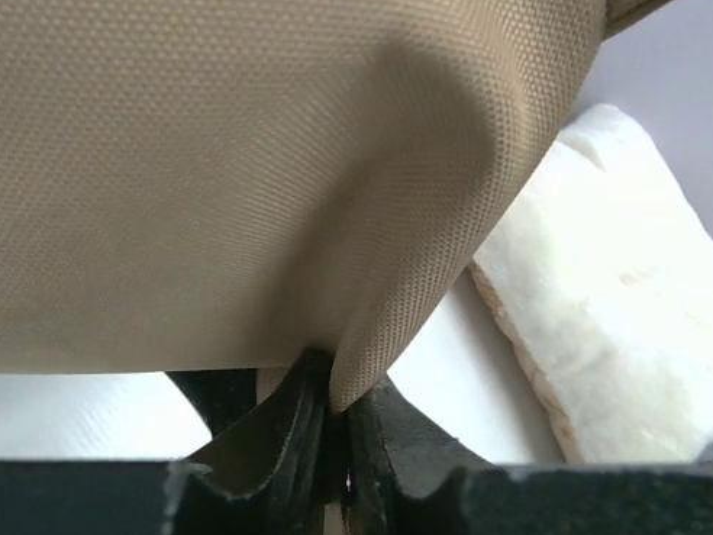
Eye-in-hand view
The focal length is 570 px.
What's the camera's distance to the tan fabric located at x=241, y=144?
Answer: approximately 9.3 cm
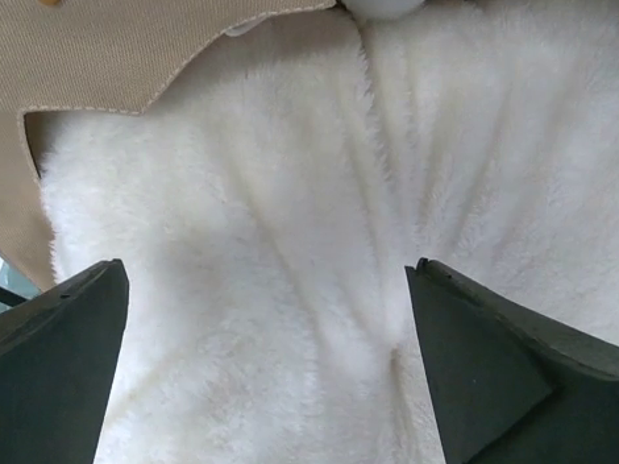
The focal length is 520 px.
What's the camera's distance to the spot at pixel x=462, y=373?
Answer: approximately 11.4 cm
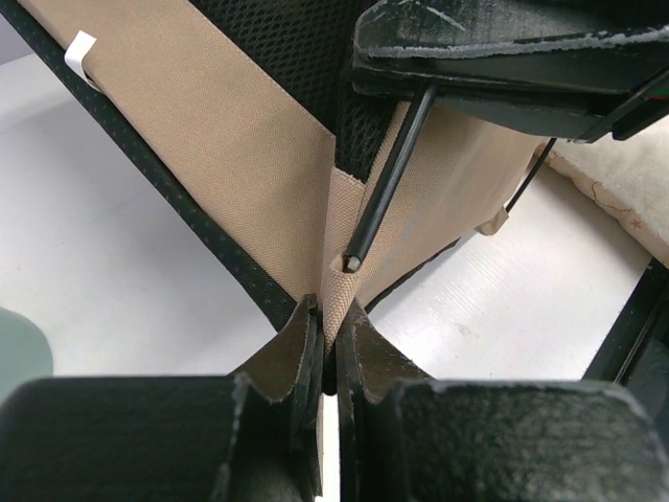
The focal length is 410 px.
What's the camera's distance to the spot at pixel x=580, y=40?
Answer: approximately 10.2 cm
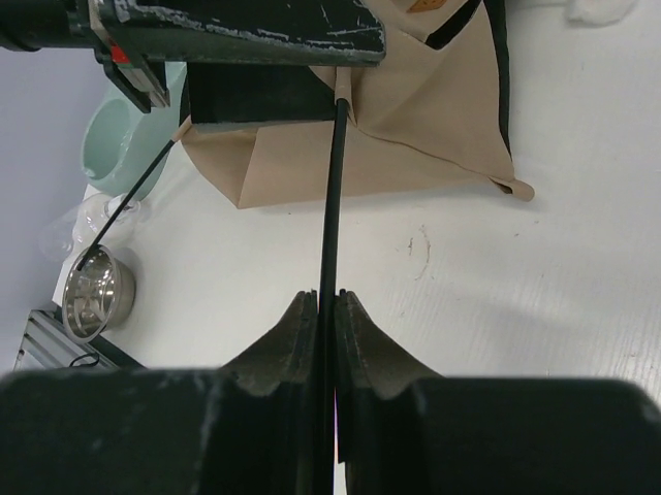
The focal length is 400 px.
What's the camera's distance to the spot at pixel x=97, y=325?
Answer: approximately 54.6 cm
